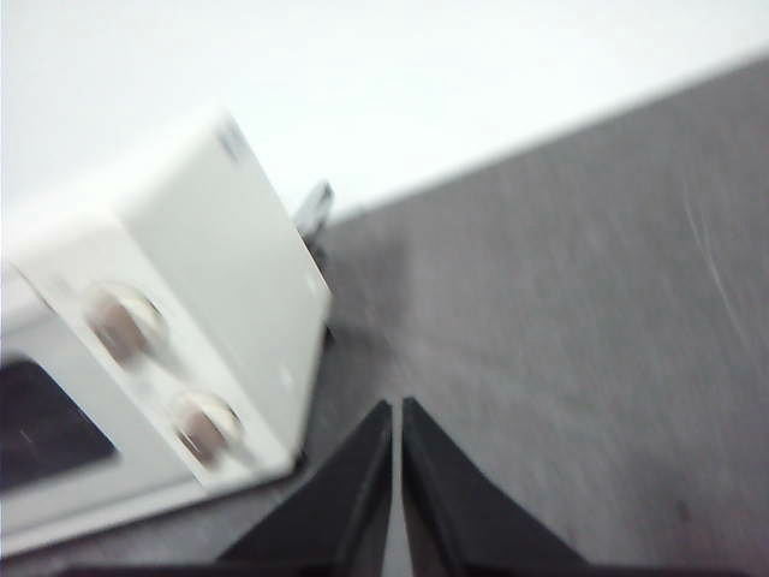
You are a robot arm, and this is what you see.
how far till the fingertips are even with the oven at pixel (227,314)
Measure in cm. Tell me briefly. 18cm along the approach axis.
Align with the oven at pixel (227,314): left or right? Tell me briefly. I'd say left.
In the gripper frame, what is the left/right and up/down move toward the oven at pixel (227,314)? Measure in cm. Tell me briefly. The gripper should go 10cm left and 6cm down.
